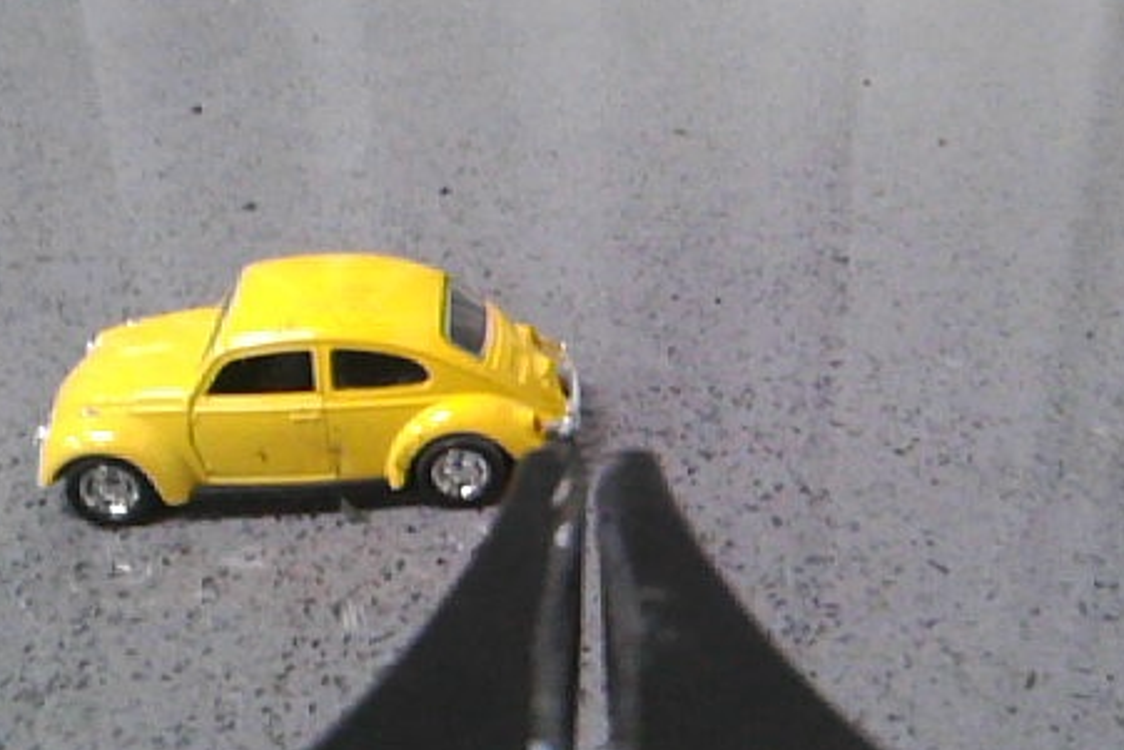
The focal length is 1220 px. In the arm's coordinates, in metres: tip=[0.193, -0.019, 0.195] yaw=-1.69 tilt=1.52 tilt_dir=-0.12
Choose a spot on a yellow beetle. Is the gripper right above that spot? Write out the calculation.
Yellow beetle: pixel (340, 365)
Where the gripper would land: below the picture
Error right in the picture ≈ -0.051 m
Error up in the picture ≈ 0.113 m
Picture right, in the arm's axes = (cos(yaw), sin(yaw)) = (cos(-1.69), sin(-1.69)) = (-0.119, -0.993)
Picture up, in the arm's axes = (-sin(yaw), cos(yaw)) = (0.993, -0.119)
Move = error right × picture right + error up × picture up = -0.051 × (-0.119, -0.993) + 0.113 × (0.993, -0.119) = (0.118, 0.037) m
New position = tip + move = (0.193, -0.019) + (0.118, 0.037) = (0.311, 0.018) m
Length of the move = √(0.118² + 0.037²) = 0.124 m
Lined up (within 0.02 m)? 0.124 ≥ 0.02, so no
